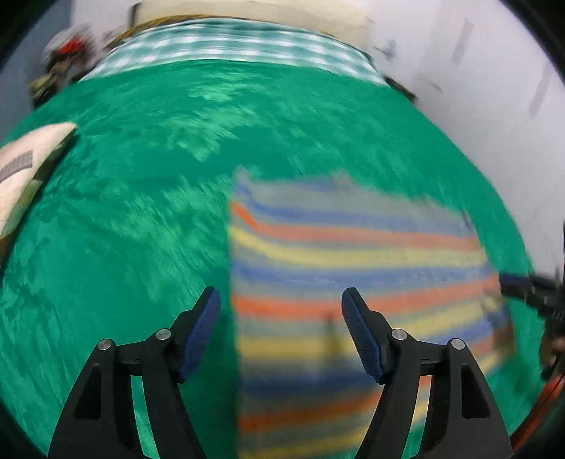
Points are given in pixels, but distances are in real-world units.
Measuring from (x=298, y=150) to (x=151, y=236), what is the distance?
8.65 inches

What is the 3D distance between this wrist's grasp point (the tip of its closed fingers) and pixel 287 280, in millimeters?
48

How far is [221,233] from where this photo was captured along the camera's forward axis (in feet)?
0.629

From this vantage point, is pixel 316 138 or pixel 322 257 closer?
pixel 322 257

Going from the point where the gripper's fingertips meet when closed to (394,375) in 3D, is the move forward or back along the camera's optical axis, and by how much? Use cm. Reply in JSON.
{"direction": "back", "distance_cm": 7.7}

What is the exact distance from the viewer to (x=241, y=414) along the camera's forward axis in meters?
0.109

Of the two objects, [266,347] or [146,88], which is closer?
[266,347]

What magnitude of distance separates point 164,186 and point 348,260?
0.206 m

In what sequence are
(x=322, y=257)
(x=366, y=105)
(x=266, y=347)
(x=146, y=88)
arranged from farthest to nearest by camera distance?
(x=366, y=105), (x=146, y=88), (x=322, y=257), (x=266, y=347)

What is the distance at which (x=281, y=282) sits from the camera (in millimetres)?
176

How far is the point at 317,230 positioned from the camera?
0.213 metres

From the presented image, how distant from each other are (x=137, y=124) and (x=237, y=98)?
0.205 meters

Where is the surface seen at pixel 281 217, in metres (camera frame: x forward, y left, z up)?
(0.215, -0.002, 0.016)

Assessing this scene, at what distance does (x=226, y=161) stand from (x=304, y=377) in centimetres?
24.1

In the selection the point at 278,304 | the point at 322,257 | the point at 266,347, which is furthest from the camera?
the point at 322,257

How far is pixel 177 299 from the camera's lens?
0.150 metres

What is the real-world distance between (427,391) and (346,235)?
185 mm

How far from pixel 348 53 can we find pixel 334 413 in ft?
4.877

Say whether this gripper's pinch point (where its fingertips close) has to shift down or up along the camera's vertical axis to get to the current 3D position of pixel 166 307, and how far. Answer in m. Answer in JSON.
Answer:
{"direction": "down", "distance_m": 0.022}

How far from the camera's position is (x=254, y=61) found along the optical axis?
685mm

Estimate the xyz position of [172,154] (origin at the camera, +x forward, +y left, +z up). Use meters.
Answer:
(0.244, 0.137, 0.102)

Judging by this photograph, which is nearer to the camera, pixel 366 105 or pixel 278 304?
pixel 278 304

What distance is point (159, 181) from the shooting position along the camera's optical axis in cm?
21.3

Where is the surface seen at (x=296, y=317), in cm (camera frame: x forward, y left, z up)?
(16.0, -1.3, -6.5)

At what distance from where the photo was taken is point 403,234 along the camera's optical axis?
23.2cm

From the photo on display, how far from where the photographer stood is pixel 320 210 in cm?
22.8

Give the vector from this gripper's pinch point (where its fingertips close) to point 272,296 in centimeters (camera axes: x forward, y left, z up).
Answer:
(3.6, 0.6, -1.5)
